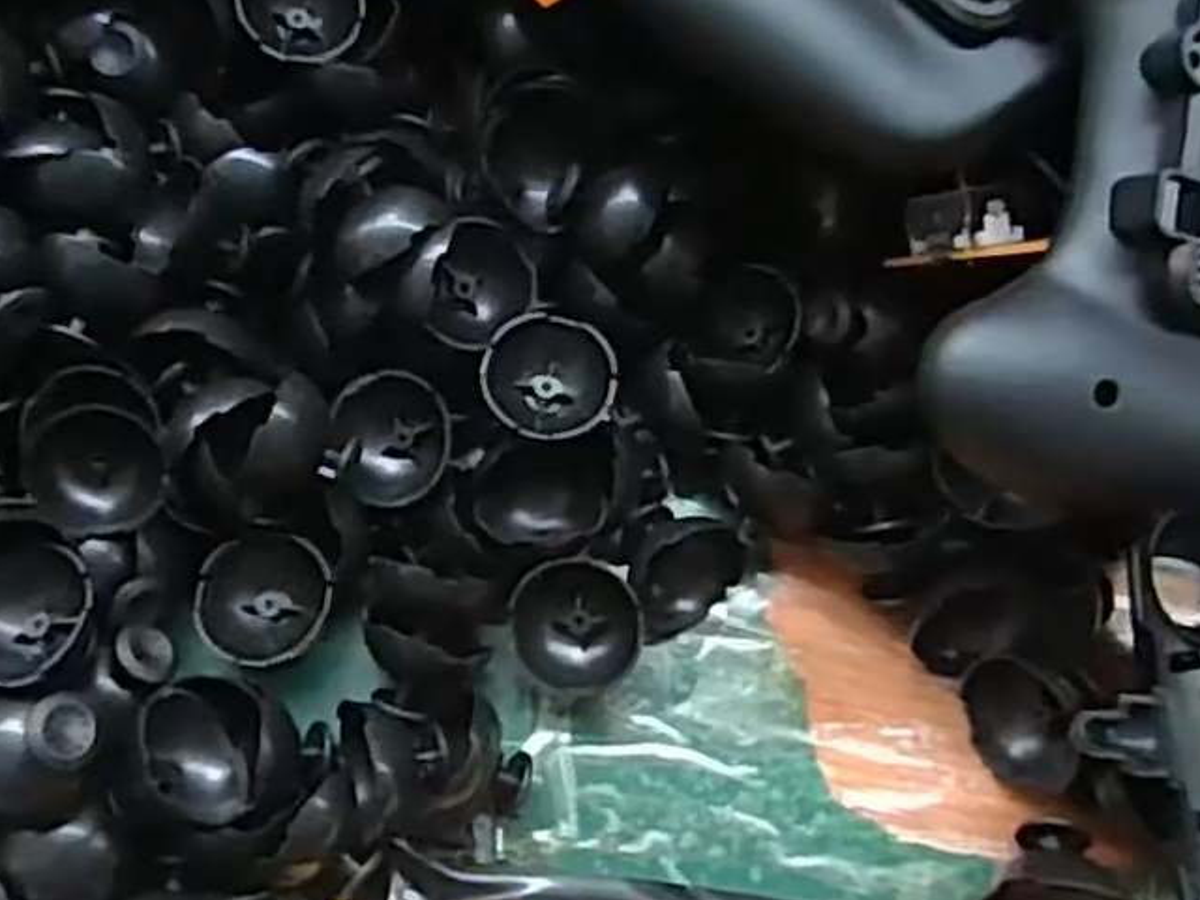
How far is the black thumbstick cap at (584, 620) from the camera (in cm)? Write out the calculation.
Endpoints: (575, 558), (575, 698)
Real span ≈ 2.9 cm
Span in the image = 698 - 558 = 140 px
Focal length ≈ 1250 px
Distance = focal length · real span / span in the image = 1250 · 2.9 / 140 = 25.9 cm
